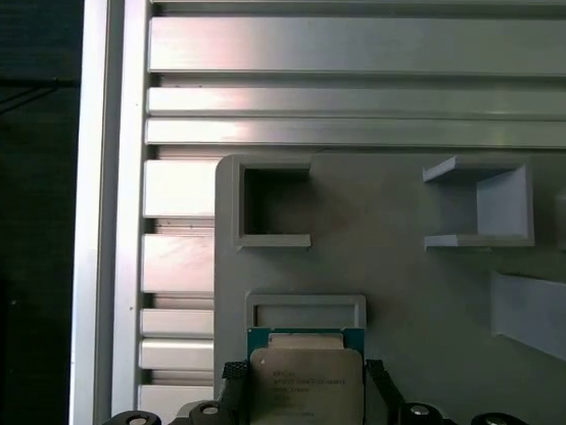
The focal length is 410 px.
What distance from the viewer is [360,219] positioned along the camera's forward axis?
0.685 ft

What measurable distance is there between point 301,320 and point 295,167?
7.5 cm

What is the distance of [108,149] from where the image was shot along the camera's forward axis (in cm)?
22.0

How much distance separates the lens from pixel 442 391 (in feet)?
0.66

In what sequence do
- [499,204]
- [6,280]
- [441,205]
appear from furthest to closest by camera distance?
[6,280]
[441,205]
[499,204]

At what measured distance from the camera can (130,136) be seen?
220 mm

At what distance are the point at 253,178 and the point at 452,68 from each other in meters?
0.12

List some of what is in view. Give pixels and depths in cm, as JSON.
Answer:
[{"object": "cpu", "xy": [304, 404], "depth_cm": 14.9}, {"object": "grey parts tray", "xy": [416, 286], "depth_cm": 20.6}]

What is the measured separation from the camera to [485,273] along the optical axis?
0.21m

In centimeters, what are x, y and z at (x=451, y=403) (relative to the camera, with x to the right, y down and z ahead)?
(8.5, 9.6, 20.2)

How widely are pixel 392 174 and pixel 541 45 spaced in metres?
0.11

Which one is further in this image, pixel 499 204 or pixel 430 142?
pixel 430 142

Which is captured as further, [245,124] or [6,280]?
[6,280]

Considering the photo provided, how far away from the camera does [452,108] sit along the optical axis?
21.9cm

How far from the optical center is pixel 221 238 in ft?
0.69

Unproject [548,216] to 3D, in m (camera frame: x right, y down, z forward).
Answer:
(0.137, 0.002, 0.208)

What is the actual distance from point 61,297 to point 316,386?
107.6 cm

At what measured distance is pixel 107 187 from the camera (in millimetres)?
219
